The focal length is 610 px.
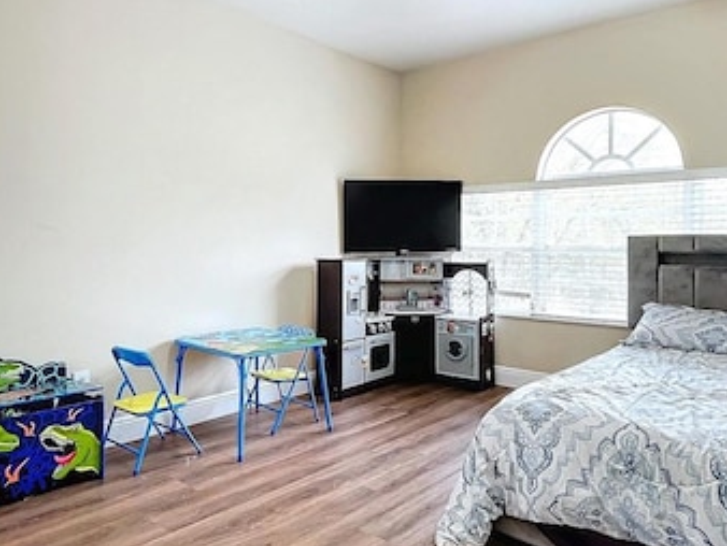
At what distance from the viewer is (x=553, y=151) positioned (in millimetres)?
4869

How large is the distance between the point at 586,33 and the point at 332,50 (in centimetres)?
198

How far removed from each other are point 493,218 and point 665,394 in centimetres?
270

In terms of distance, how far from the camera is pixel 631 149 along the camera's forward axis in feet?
14.9

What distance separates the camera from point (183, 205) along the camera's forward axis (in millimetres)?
3938

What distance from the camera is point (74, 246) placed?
132 inches

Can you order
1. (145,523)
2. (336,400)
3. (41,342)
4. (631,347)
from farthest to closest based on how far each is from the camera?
(336,400) → (631,347) → (41,342) → (145,523)

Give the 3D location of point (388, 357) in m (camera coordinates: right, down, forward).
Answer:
(0.19, 0.69, 5.15)

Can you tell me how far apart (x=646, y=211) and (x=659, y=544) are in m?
2.82

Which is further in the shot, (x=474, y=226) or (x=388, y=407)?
(x=474, y=226)

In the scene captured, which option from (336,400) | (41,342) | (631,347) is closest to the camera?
(41,342)

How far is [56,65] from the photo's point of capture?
127 inches

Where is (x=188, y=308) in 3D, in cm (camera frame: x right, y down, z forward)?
(-117, 23, 400)

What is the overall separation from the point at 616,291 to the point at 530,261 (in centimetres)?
69

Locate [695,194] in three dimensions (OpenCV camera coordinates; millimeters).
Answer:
(2254, -550, 4245)

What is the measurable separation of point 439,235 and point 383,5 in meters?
1.95

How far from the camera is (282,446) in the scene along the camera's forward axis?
368 centimetres

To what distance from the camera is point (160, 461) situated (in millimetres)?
3408

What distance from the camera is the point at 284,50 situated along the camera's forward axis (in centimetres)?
457

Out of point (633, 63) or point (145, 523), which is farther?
point (633, 63)

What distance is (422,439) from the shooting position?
382 centimetres

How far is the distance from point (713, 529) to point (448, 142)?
3906mm

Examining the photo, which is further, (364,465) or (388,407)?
(388,407)
